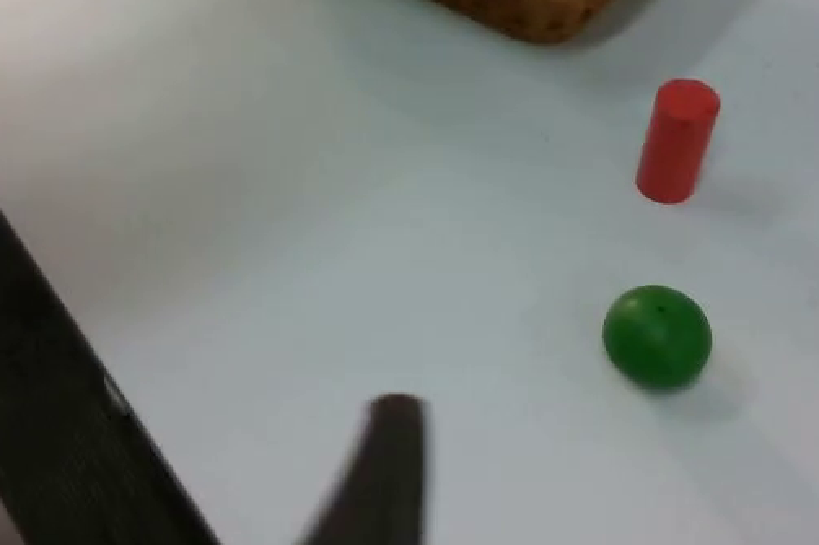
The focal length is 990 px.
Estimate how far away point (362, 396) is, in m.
0.43
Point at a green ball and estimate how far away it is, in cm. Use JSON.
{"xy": [655, 327], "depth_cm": 41.0}
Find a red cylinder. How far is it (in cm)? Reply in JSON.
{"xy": [687, 104], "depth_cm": 46.4}
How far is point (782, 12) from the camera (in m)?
0.60
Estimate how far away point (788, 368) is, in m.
0.44
